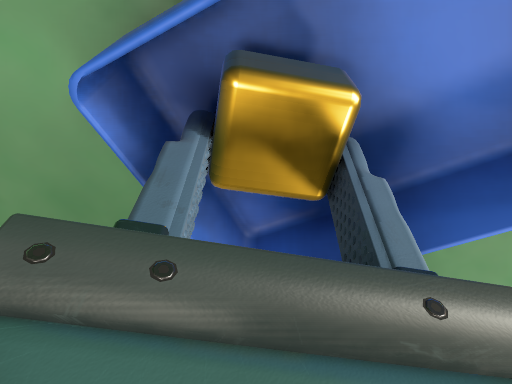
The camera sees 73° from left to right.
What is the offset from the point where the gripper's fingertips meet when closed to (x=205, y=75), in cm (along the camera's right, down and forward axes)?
(-3.0, -3.1, 0.3)

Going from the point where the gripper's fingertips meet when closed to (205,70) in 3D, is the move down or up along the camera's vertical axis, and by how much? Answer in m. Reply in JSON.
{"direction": "up", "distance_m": 0.033}

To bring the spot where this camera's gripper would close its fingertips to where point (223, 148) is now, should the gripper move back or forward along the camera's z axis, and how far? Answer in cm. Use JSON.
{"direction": "back", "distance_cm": 2.6}

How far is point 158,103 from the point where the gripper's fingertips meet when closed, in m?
0.057

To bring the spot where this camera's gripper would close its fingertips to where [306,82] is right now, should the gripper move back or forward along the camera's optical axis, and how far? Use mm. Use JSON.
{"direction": "back", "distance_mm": 37}

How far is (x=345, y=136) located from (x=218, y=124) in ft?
0.150

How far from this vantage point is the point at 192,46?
14.7 cm

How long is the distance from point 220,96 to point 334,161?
49 millimetres

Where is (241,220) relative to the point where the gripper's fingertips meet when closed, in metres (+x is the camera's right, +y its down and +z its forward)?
(-0.016, 0.038, 0.054)

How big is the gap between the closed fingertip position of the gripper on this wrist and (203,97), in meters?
0.040

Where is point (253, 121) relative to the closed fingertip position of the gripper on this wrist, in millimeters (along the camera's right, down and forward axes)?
(-8, -3, -33)

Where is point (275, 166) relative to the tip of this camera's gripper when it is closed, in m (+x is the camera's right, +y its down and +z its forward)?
(0.000, 0.012, -0.021)

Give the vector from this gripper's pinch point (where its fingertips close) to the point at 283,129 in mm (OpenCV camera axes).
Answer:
(3, -1, -31)

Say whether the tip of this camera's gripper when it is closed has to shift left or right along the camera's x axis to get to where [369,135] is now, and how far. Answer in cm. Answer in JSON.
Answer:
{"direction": "right", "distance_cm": 4.9}

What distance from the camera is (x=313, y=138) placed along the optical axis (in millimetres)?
123

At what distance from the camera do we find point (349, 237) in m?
0.112

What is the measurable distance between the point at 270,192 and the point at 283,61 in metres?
0.050

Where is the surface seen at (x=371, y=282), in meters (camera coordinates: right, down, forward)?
(0.022, 0.017, 0.066)

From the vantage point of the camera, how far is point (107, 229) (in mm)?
65

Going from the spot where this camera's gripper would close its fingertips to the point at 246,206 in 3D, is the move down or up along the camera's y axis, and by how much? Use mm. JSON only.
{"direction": "down", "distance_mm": 30}
